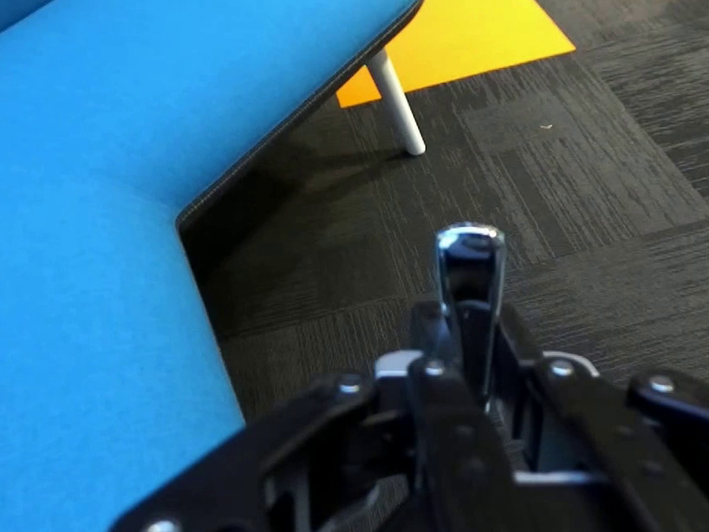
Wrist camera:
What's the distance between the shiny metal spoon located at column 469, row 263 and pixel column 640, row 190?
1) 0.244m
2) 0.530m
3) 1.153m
3
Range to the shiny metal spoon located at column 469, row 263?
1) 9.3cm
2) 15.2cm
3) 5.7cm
2
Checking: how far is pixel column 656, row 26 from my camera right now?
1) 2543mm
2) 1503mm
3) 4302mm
2
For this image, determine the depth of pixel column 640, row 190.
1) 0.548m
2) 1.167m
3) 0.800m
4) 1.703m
2
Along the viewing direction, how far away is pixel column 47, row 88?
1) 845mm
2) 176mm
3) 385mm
1
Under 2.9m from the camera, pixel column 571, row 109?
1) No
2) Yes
2
